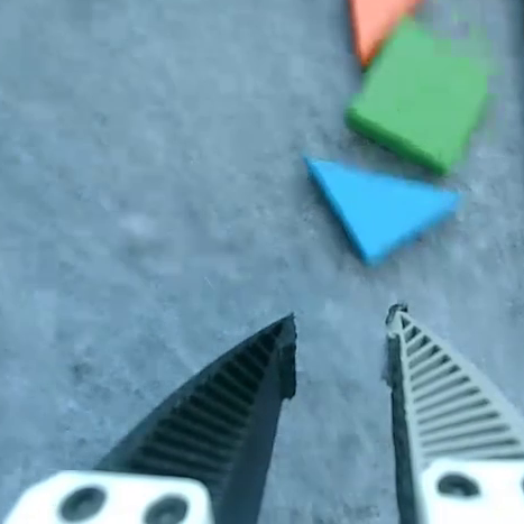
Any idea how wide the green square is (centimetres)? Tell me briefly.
The true width of the green square is 3.5 centimeters.
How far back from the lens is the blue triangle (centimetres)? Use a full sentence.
Looking through the camera, the blue triangle is about 14.4 centimeters away.
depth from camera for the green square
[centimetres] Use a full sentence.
The image puts the green square at a depth of 14.6 centimeters.
